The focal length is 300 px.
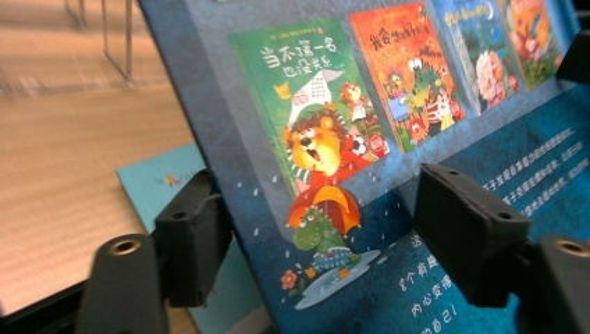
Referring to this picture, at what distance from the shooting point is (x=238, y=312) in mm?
141

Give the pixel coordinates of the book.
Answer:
(348, 139)

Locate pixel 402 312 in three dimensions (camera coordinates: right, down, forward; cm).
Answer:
(3.2, 4.4, 9.1)

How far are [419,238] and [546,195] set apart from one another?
0.084m

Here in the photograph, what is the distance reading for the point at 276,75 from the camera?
84 mm

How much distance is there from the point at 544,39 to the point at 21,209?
11.29 inches

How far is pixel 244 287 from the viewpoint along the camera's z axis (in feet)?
0.490

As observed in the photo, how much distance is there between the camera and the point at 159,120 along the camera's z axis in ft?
0.783

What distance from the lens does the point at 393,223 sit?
9.3 cm

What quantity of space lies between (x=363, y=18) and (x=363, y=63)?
1.5cm

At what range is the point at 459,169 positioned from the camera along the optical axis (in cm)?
10.9

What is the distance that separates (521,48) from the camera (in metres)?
0.147

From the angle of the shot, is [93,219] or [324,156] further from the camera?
[93,219]

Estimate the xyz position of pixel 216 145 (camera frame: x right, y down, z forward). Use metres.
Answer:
(-0.020, -0.006, 0.076)

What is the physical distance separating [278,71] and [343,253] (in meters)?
0.055

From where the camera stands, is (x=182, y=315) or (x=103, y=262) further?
(x=182, y=315)

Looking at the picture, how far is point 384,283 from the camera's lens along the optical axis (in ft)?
0.295

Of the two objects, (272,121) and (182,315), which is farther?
(182,315)
